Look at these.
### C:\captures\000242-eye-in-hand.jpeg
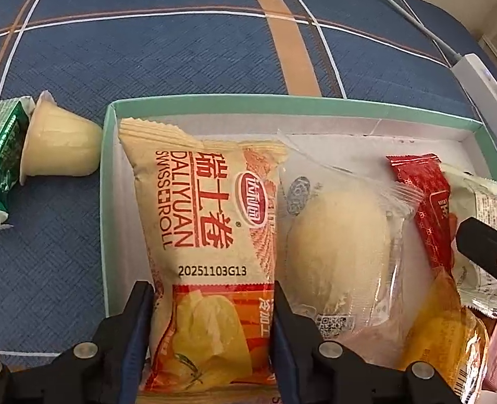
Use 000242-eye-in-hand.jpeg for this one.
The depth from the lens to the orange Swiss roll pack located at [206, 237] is 92 millimeters.
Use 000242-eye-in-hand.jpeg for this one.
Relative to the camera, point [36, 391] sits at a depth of 56 millimeters.
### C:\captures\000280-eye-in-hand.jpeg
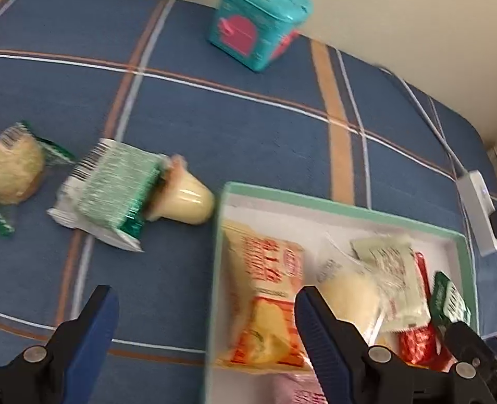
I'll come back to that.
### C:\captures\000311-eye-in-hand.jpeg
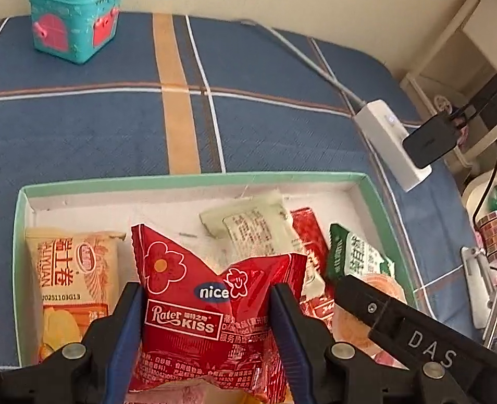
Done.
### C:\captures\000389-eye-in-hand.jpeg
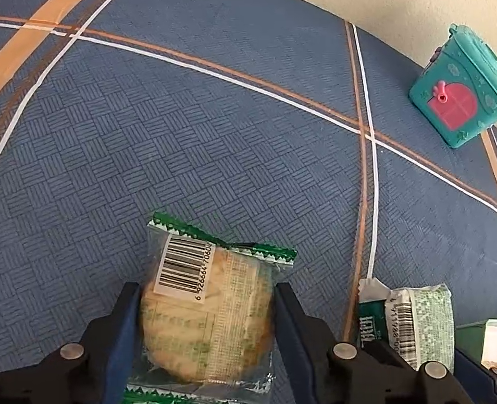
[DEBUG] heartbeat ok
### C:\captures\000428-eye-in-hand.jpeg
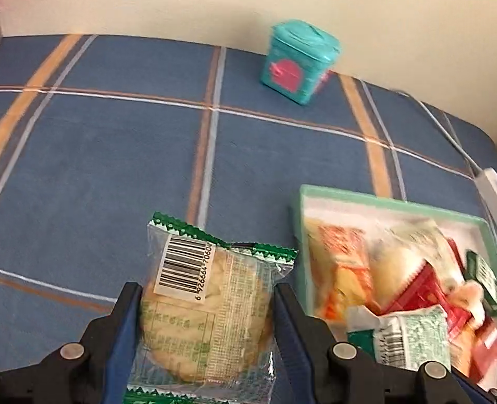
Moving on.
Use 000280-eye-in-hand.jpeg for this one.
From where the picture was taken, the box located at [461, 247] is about 307 millimeters away.
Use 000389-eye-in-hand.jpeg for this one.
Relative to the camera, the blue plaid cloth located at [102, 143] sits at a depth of 137 millimeters.
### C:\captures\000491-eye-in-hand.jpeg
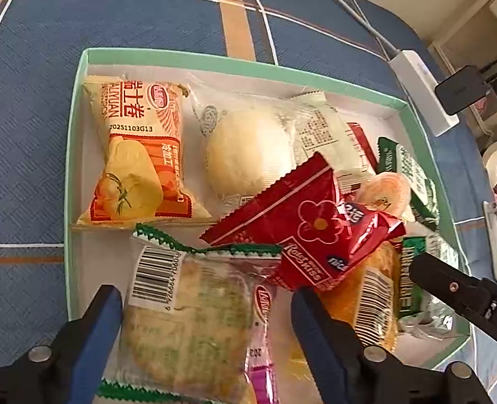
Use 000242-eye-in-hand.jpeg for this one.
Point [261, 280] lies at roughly 95 millimeters from the camera.
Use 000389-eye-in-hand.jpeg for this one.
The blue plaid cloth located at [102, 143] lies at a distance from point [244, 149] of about 71 millimeters.
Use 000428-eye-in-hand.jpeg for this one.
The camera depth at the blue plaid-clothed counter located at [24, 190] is 241 millimeters.
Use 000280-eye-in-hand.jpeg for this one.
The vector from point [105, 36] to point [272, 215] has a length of 240 millimeters.
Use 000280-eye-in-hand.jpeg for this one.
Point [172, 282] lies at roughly 205 millimeters from the camera.
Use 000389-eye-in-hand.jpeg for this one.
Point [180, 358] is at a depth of 96 millimeters.
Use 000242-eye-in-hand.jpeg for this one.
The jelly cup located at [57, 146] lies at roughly 125 millimeters from the camera.
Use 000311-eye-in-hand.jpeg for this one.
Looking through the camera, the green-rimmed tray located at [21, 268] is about 149 millimeters away.
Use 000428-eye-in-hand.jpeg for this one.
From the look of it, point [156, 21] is 402 millimeters from the camera.
